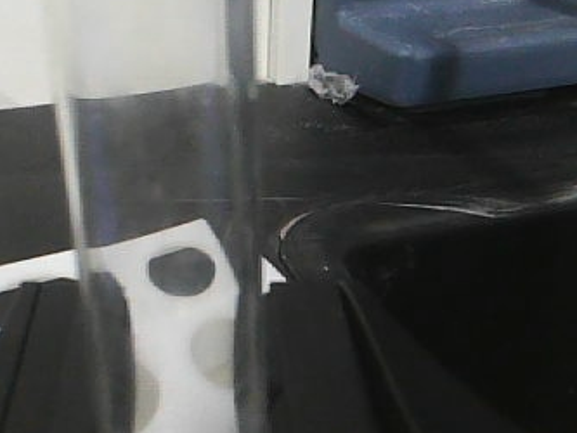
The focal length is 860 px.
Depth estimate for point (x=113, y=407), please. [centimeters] About 9.3 cm from the camera.
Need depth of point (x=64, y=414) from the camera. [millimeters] 88 mm from the camera.
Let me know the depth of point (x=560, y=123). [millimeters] I'd estimate 526 mm.
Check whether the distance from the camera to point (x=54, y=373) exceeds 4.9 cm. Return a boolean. true
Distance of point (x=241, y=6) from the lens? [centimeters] I'd estimate 9.0 cm.
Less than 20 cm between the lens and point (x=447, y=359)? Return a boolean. false
